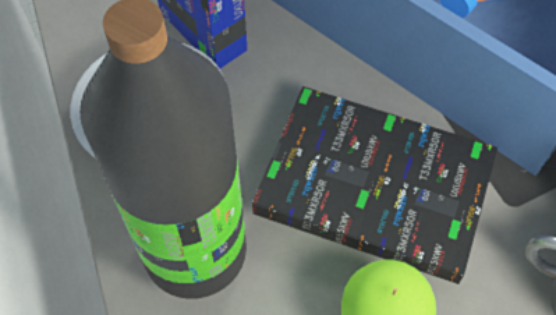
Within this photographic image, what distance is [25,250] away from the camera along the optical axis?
69.7cm

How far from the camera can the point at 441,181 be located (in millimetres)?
658

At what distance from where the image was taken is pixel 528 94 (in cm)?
61.2

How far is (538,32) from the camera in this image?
29.91 inches

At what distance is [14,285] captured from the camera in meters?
0.62
